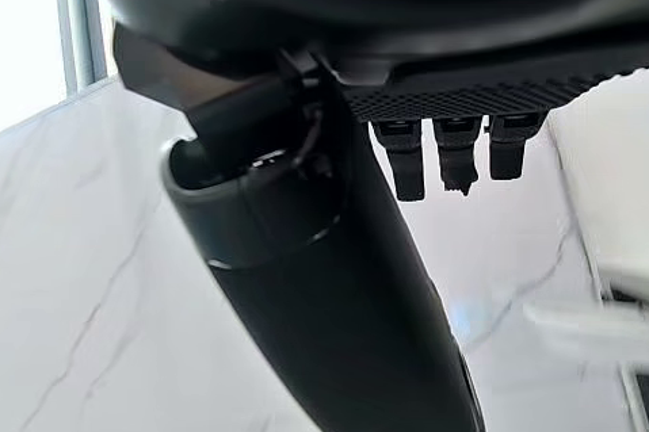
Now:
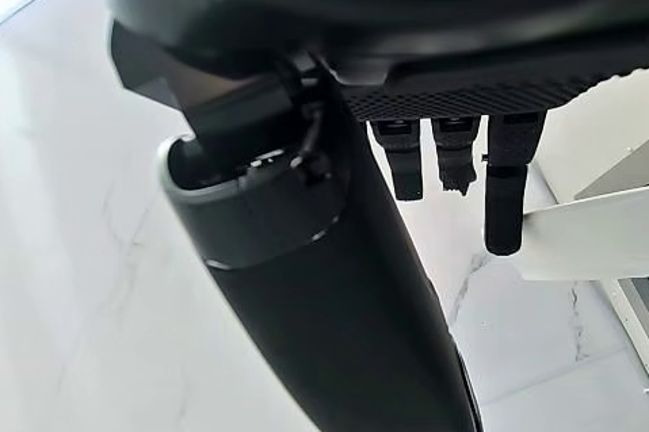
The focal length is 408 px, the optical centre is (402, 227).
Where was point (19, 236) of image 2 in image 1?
hidden
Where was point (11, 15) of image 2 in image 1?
hidden
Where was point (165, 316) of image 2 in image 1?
hidden
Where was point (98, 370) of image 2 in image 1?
hidden
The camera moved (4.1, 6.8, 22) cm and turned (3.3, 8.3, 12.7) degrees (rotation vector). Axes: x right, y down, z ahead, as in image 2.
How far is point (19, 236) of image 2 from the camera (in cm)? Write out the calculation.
Same point in image 1: hidden, so can't triangulate
Depth ≈ 64.0 cm
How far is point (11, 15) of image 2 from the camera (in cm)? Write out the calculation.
Same point in image 1: hidden, so can't triangulate
Depth ≈ 68.3 cm
